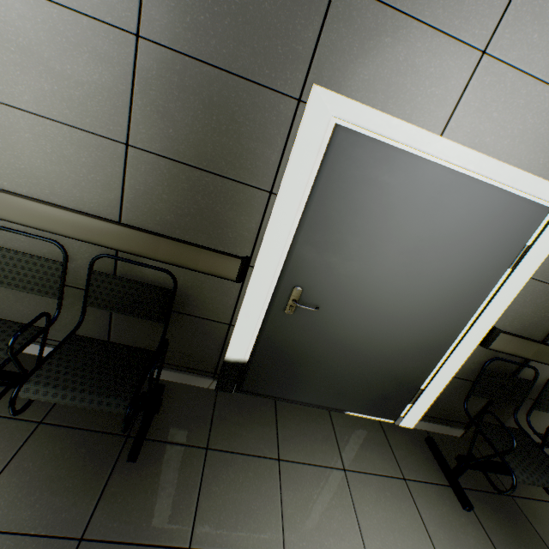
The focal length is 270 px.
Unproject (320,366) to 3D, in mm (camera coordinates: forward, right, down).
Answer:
(2199, 368, 739)

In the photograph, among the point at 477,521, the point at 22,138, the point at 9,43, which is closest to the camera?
the point at 9,43

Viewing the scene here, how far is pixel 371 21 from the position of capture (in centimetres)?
131

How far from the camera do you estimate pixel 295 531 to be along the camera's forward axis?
156cm

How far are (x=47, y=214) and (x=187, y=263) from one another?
0.81 m

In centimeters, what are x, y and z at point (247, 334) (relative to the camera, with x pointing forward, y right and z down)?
(202, -20, 44)

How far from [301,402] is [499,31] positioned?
266 centimetres

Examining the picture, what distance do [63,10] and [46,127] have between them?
20.5 inches

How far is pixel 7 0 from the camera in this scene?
122cm

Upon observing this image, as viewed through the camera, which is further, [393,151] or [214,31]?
[393,151]

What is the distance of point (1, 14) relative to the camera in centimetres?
124

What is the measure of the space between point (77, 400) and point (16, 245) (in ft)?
3.44

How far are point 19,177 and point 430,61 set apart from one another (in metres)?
2.27

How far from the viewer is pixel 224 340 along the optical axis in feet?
6.77

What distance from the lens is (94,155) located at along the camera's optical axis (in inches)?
58.9

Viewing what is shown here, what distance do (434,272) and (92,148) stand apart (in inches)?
87.5

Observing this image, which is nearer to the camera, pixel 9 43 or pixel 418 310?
pixel 9 43

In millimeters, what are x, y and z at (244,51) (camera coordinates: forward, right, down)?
(1335, -148, -1087)

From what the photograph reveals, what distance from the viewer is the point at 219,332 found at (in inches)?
79.9

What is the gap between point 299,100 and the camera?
1434 mm

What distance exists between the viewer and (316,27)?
131 centimetres

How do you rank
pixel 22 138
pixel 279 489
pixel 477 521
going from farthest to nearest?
pixel 477 521 → pixel 279 489 → pixel 22 138

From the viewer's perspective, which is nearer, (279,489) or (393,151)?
(393,151)
